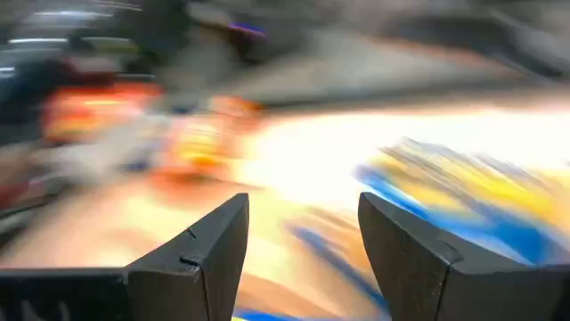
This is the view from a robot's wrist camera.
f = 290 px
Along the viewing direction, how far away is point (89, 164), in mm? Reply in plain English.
The range from the camera to point (89, 164) is 496 mm.
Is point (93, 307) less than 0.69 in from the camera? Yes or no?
No.
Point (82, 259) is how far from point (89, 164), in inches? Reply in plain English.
The distance separating point (89, 164) and point (82, 259) is roughly 6.6 in.
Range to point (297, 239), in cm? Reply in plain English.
The depth of point (297, 239) is 25.1 cm.
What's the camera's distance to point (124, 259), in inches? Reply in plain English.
The estimated depth of point (124, 259) from the camera is 13.9 in.
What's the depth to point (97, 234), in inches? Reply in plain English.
Point (97, 234) sits 17.3 in from the camera.
